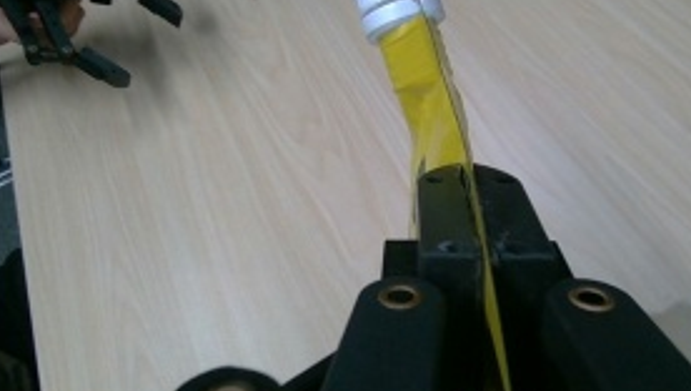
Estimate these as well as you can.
camera to the spot at (567, 211) distance pls
A: 1194 mm B: 653 mm C: 195 mm D: 357 mm
D: 357 mm
Camera-to-spot at (163, 96) range?
A: 956 mm B: 147 mm C: 513 mm D: 275 mm
C: 513 mm
The spot at (682, 159) — depth?
A: 86 mm B: 174 mm C: 351 mm
C: 351 mm
Between the spot at (464, 256) and the spot at (36, 28), what's closest to the camera?
A: the spot at (36, 28) B: the spot at (464, 256)
B: the spot at (464, 256)
What distance separates the spot at (471, 209) from the camera?
A: 94 mm B: 55 mm
A: 94 mm
What's the distance between the spot at (299, 332) and the spot at (163, 96)?
A: 265 mm B: 529 mm
A: 265 mm
Taking depth into account, what's the distance between the spot at (36, 28) and the spot at (471, 209)?
A: 274 mm B: 831 mm C: 1446 mm D: 477 mm
D: 477 mm
Check: the spot at (299, 332) nearer than 200 mm to camera?
A: Yes B: No
B: No
